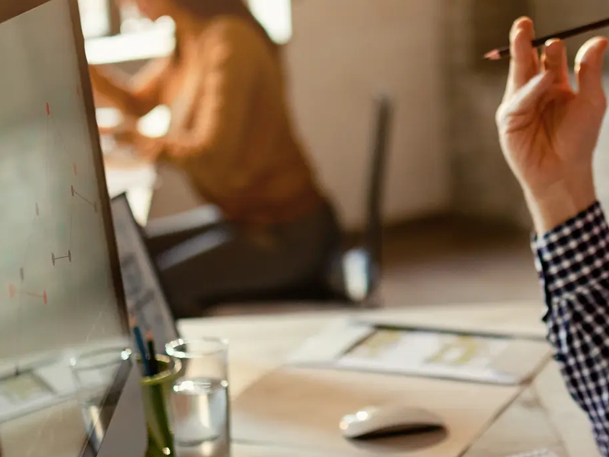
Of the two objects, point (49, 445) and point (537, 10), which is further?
point (537, 10)

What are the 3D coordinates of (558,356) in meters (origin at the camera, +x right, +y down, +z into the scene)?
(0.29, 0.15, 1.47)

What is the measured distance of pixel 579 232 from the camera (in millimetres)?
1457

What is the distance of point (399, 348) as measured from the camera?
1.81m

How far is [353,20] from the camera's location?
5.16 m

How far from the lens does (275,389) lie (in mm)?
1696

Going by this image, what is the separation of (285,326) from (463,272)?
277 centimetres

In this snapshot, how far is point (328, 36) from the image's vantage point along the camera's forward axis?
5123mm

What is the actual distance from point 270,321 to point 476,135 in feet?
11.4

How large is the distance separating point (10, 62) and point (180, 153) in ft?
7.77

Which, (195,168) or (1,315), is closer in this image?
(1,315)

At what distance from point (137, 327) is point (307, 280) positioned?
5.78ft

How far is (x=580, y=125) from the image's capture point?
4.85ft

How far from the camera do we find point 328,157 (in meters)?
5.21

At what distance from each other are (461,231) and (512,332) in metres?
3.41

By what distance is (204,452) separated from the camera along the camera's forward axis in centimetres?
143

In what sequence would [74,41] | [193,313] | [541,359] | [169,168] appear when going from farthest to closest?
[169,168]
[193,313]
[541,359]
[74,41]

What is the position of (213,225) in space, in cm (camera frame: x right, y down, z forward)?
(-23, -1, 331)

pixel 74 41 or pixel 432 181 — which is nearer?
pixel 74 41

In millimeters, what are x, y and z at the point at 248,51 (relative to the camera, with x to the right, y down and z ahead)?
(-141, -453, 3327)

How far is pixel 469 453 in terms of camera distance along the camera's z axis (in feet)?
4.80

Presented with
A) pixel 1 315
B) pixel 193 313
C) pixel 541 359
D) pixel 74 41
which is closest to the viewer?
pixel 1 315

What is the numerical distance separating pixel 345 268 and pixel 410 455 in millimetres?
1923
